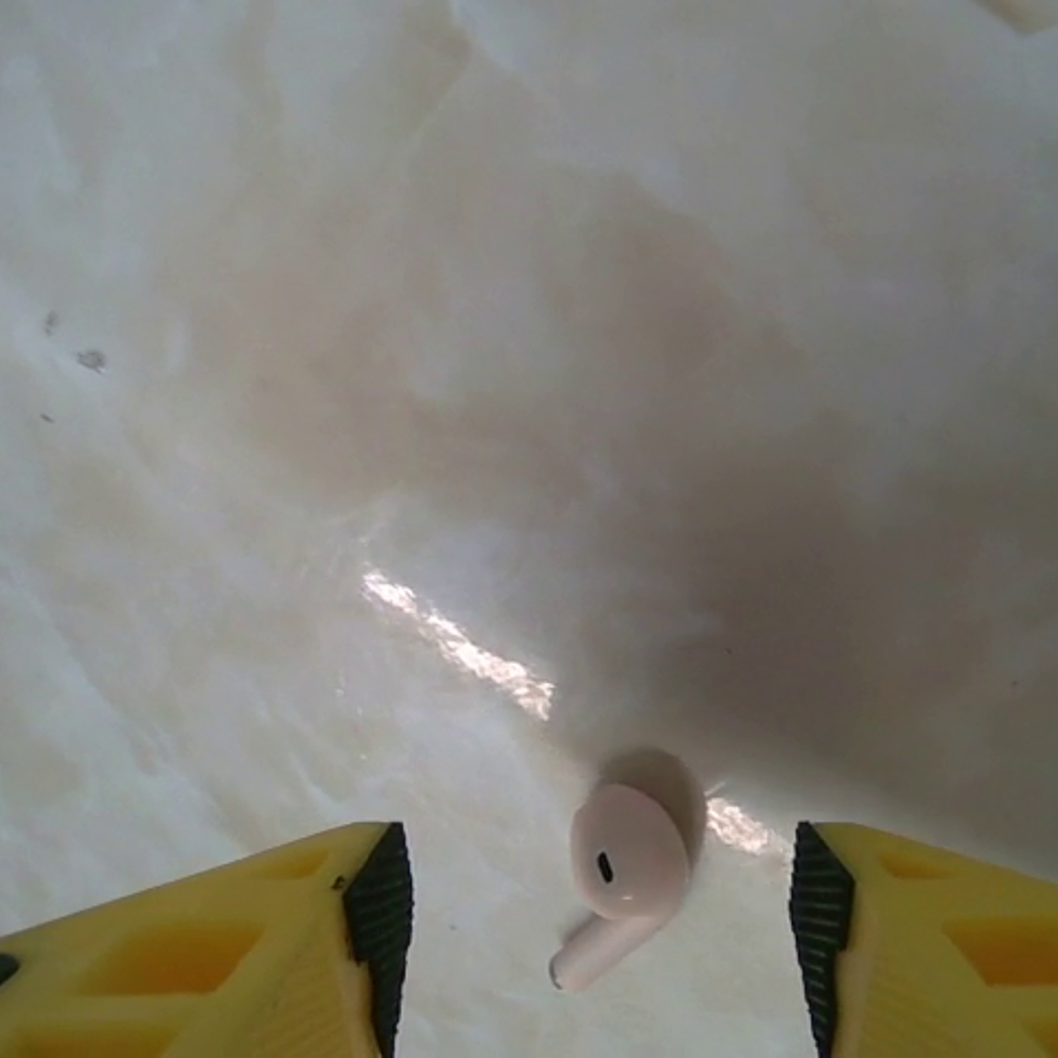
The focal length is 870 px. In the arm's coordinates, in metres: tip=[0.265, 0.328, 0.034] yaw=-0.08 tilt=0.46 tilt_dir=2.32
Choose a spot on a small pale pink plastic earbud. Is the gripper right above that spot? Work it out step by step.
Small pale pink plastic earbud: at (629, 849)
Spot straight below the gripper: (662, 779)
Gap right in the image ≈ -0.002 m
Gap up in the image ≈ -0.008 m
Image right, in the arm's axes = (cos(yaw), sin(yaw)) = (cos(-0.08), sin(-0.08)) = (0.997, -0.080)
Image up, in the arm's axes = (-sin(yaw), cos(yaw)) = (0.080, 0.997)
Move = gap right × image right + gap up × image up = -0.002 × (0.997, -0.080) + (-0.008) × (0.080, 0.997) = (-0.003, -0.008) m
New position = tip + move = (0.265, 0.328) + (-0.003, -0.008) = (0.262, 0.320) m
Distance to move = √((-0.003)² + (-0.008)²) = 0.009 m
Lined up (within 0.02 m)? 0.009 < 0.02, so yes
